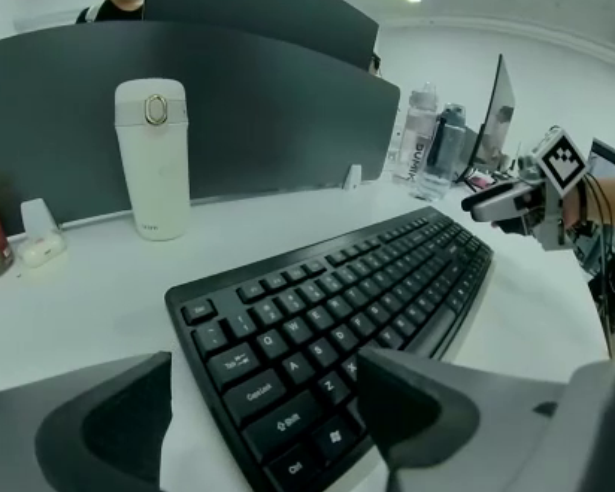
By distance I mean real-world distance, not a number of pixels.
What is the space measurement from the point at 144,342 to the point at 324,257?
179 mm

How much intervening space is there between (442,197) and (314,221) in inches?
18.73

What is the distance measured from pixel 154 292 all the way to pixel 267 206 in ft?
0.765

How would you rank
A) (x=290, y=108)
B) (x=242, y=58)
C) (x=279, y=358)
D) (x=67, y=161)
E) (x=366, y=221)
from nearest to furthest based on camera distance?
(x=279, y=358) < (x=67, y=161) < (x=242, y=58) < (x=290, y=108) < (x=366, y=221)

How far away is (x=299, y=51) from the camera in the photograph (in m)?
0.281

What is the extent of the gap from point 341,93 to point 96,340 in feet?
1.627

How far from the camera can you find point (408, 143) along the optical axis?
1.973 feet

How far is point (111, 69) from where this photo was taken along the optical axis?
0.470 ft

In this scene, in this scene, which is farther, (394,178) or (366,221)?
(394,178)

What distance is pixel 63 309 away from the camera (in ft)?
0.390

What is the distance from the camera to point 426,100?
0.527 m

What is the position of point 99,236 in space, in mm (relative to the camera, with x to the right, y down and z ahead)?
(-256, -11, 204)

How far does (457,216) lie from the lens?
52.3cm

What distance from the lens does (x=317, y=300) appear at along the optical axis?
17.9 centimetres

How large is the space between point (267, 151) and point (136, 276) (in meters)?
0.271

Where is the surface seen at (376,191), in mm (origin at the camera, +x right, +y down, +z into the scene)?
(174, -134, 553)

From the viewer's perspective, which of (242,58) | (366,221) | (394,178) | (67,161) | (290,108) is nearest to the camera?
(67,161)

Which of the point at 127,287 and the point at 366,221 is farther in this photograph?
the point at 366,221

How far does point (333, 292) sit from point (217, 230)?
0.174m

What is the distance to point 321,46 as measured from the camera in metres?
0.438

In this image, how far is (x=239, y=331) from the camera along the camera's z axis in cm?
14.1

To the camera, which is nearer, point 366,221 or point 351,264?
point 351,264

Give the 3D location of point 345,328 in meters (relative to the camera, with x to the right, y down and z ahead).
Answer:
(0.029, 0.061, 0.163)
